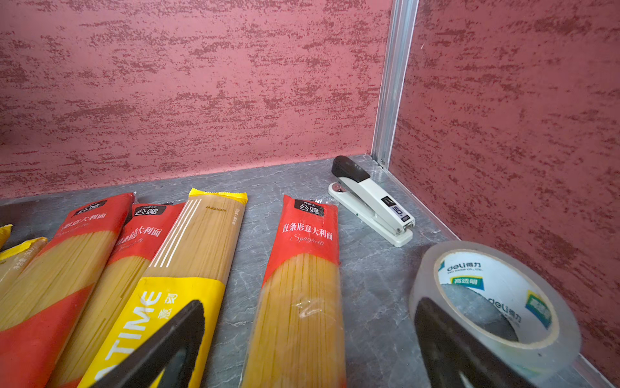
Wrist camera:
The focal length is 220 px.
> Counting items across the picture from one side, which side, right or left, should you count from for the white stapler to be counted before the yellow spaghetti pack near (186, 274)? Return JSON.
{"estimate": "right"}
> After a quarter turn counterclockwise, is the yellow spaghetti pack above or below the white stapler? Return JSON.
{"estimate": "below"}
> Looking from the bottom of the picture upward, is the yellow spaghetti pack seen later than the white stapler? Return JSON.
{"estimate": "no"}
